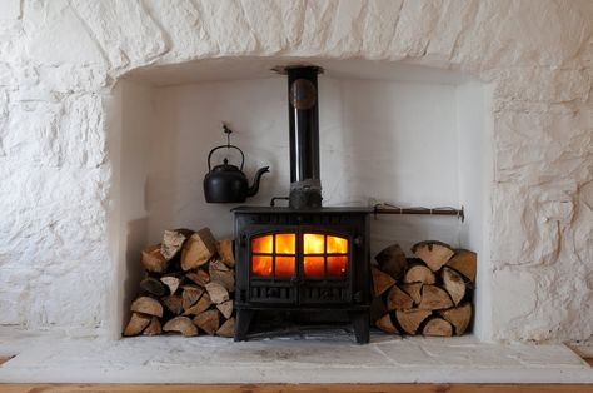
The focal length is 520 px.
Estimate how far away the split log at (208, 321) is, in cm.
229.9
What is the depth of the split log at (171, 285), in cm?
231.4
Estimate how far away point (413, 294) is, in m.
2.293
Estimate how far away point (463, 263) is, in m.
2.281
